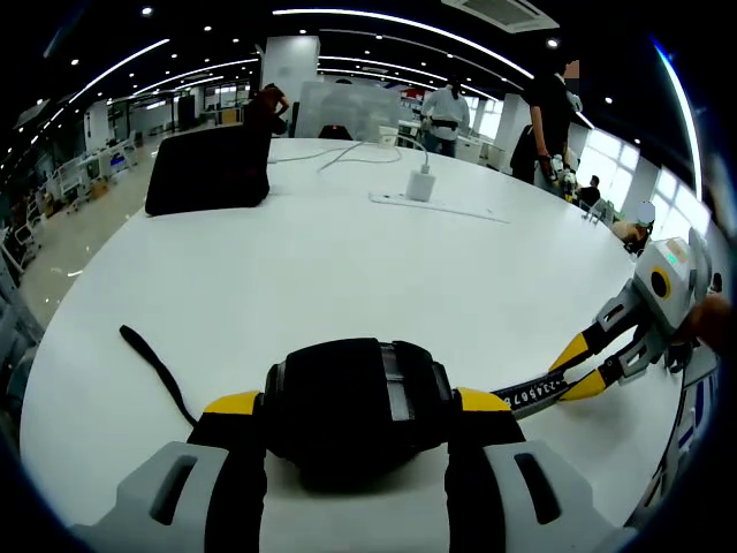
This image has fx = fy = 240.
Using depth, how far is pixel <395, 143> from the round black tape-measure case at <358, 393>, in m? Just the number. 0.897
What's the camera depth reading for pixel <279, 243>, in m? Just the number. 0.276
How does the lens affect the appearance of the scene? The wide-angle lens bends straight lines into curves and darkens the corners of the image.
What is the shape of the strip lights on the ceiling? They are long, thin lines that appear curved in the image.
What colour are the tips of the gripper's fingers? Yellow and black
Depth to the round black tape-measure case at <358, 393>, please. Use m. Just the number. 0.075
